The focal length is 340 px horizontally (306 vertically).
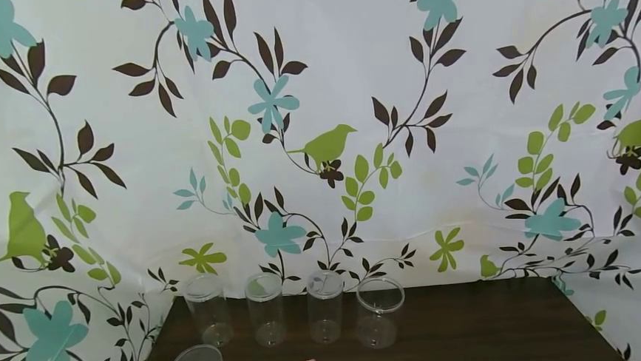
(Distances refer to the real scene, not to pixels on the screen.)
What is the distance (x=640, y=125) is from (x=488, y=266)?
0.441 meters

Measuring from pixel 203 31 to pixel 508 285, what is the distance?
942 millimetres

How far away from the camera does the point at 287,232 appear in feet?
2.237

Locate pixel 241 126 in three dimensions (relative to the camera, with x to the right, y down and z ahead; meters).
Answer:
(-0.124, -0.093, 0.548)

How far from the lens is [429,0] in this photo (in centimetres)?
48.2

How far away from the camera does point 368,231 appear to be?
693 millimetres

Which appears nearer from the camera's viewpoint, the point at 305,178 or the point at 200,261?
the point at 305,178

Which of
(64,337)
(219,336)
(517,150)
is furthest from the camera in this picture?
(219,336)

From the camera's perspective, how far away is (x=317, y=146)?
568 millimetres

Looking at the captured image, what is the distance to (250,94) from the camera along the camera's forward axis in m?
0.521

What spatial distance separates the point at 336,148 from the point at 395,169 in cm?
12.5

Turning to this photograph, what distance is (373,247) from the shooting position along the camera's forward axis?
2.362 feet

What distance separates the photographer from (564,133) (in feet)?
1.929

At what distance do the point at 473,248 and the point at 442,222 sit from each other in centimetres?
14.3

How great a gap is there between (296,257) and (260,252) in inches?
3.92

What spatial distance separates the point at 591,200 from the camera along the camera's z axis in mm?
651

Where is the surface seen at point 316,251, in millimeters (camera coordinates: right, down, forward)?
(-8, 169, 716)

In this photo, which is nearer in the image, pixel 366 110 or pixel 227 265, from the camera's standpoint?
pixel 366 110

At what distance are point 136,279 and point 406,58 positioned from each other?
61.8 cm

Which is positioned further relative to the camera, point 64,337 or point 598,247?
point 598,247

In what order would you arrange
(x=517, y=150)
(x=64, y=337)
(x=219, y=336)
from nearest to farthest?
(x=64, y=337)
(x=517, y=150)
(x=219, y=336)

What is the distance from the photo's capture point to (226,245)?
75.3 cm

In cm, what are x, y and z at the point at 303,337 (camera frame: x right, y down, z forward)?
(-3.9, 40.1, 74.2)
